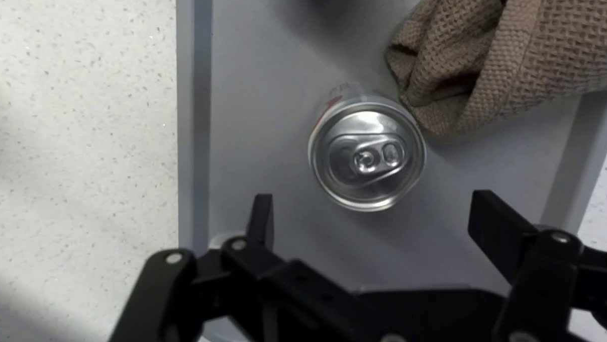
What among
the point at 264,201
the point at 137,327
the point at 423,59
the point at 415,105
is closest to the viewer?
the point at 137,327

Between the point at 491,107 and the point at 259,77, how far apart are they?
15.4 cm

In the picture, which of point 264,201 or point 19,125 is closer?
point 264,201

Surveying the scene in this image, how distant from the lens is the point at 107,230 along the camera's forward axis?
0.318 metres

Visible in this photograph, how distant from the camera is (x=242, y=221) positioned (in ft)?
1.002

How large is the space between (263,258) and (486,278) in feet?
0.907

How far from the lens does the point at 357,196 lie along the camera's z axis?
18.2 cm

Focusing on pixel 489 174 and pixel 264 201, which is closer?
pixel 264 201

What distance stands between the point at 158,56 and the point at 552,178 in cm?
31.3

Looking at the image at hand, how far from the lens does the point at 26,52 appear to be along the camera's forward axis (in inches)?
10.68

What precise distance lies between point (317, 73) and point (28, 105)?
0.226 m

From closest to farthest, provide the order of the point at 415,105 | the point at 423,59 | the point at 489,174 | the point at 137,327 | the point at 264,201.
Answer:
the point at 137,327
the point at 264,201
the point at 423,59
the point at 415,105
the point at 489,174

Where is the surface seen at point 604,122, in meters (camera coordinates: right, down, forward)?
(0.217, -0.035, 0.264)

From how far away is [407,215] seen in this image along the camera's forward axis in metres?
0.297

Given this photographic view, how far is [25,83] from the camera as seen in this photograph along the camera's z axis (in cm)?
27.9

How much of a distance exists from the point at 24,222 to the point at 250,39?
253 mm

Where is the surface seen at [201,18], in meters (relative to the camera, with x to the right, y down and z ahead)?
(-0.070, -0.104, 0.250)

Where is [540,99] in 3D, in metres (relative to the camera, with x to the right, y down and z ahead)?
(0.135, -0.041, 0.209)

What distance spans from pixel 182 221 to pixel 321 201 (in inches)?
4.58

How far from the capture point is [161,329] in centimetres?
8.0

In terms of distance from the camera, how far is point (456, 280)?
0.316 m

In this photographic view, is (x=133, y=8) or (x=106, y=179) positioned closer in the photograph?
(x=133, y=8)

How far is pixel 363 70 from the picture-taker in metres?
0.262
